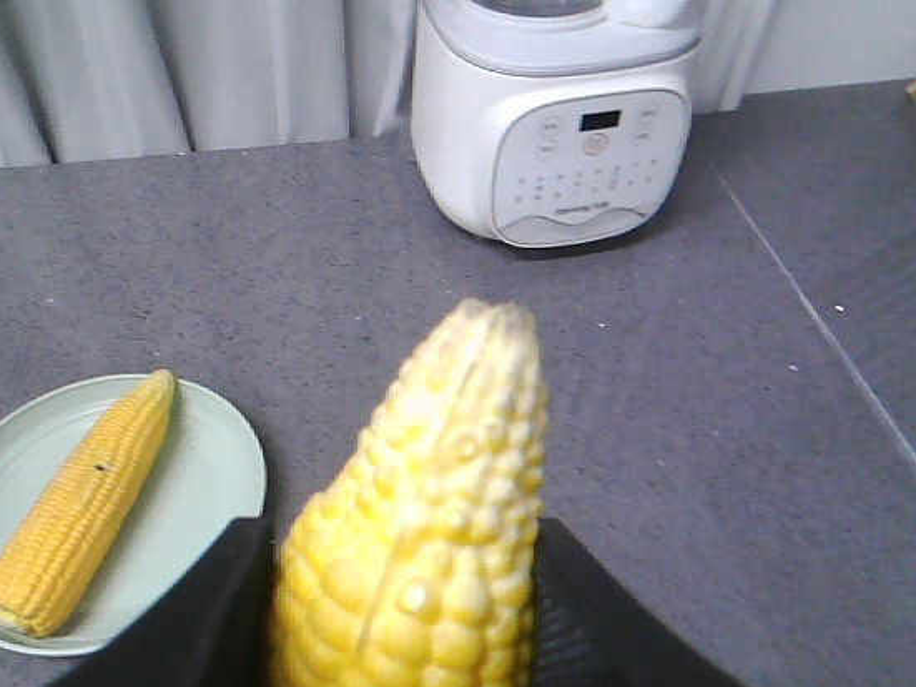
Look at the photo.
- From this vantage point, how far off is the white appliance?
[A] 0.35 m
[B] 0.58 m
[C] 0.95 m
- B
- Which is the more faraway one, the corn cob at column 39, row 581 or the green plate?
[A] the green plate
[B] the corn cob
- A
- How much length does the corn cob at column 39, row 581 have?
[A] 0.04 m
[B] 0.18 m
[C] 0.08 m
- B
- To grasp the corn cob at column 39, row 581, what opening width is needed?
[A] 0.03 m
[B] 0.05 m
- B
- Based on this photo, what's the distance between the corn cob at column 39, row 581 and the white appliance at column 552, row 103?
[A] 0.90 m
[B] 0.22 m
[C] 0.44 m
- C
